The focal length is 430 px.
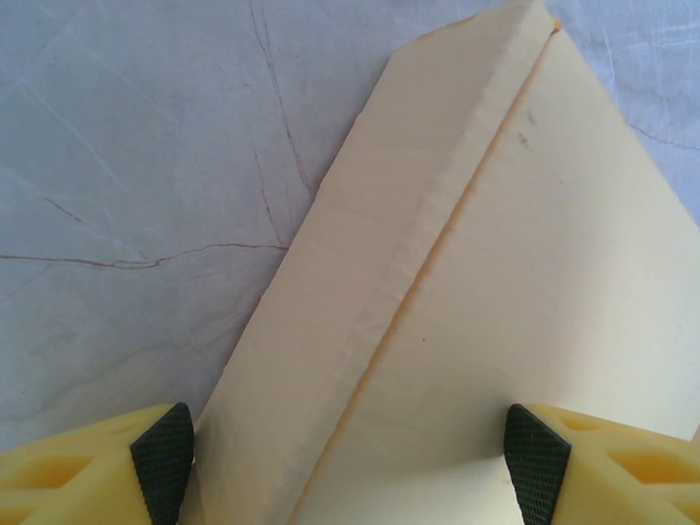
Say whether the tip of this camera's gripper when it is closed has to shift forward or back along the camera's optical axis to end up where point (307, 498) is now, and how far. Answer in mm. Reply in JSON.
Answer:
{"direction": "back", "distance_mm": 24}

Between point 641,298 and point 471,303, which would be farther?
point 641,298

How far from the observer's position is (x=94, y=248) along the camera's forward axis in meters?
0.081

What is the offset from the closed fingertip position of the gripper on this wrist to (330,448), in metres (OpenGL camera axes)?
(-0.003, 0.005, 0.024)

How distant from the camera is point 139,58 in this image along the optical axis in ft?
0.251

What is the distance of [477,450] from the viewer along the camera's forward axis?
0.088 meters

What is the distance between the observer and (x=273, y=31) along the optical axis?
0.086 meters

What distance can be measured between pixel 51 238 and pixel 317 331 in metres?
0.051

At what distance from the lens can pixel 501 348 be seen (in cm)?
8.4

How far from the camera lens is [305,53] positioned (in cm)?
9.0

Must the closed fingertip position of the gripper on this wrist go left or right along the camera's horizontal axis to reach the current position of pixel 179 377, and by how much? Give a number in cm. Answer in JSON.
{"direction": "left", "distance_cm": 3.7}

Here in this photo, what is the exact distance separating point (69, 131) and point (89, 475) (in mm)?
56

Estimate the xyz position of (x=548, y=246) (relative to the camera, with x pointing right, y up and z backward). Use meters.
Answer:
(0.040, 0.003, -0.084)

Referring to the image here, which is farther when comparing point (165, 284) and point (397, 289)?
point (165, 284)

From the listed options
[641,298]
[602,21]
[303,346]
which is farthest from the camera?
[602,21]

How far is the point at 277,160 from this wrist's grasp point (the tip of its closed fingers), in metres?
0.060

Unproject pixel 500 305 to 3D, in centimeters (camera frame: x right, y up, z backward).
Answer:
(3.0, -0.8, -8.1)

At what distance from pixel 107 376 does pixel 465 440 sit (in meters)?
0.074

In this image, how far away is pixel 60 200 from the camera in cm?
7.6

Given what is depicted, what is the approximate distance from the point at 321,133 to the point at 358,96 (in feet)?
0.041

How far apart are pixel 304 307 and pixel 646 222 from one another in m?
0.081

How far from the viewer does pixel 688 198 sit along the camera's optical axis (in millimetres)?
180

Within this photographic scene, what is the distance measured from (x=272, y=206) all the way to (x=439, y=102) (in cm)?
4.1

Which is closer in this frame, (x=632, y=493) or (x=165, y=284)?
(x=632, y=493)

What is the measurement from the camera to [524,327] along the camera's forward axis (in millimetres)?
86

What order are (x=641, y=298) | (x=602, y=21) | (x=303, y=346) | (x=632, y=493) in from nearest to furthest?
(x=632, y=493)
(x=303, y=346)
(x=641, y=298)
(x=602, y=21)

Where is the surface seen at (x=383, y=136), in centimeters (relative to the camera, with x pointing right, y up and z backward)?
(0.8, 2.5, -8.5)
